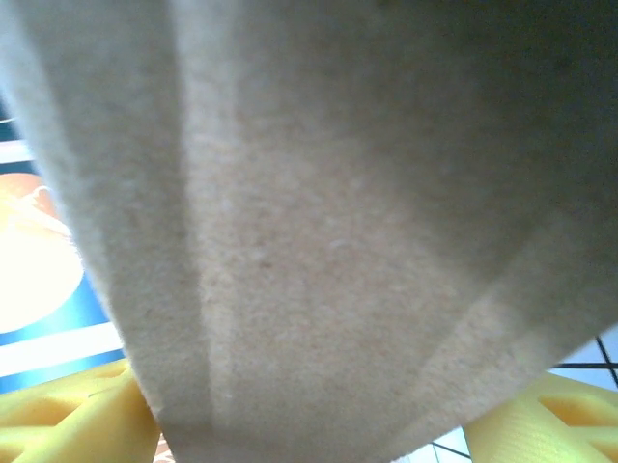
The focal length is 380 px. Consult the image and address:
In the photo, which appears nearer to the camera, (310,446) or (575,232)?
(575,232)

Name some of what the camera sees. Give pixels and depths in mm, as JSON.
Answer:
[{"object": "cardboard", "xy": [328, 222], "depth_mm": 49}]

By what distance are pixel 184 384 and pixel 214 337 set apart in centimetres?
1.5

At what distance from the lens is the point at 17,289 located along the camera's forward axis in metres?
0.59

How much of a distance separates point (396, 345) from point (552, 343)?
0.03 m

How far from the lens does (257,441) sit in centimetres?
8.2

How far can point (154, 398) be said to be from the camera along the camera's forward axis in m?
0.07

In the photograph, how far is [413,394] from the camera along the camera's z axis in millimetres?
71

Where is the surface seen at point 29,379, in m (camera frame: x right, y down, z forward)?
(-0.410, 0.215, 0.558)

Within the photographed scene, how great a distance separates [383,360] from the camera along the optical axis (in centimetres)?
6.5

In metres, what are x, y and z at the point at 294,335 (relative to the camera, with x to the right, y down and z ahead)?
(-0.002, 0.016, 0.061)

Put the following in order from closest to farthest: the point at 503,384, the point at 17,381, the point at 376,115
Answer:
the point at 376,115 → the point at 503,384 → the point at 17,381

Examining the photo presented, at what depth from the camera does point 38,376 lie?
1.839ft

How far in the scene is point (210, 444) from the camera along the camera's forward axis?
8.3cm

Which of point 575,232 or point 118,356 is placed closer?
point 575,232

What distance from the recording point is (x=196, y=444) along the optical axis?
8.3cm

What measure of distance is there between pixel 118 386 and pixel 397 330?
0.178 ft

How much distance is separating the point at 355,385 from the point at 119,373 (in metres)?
0.05
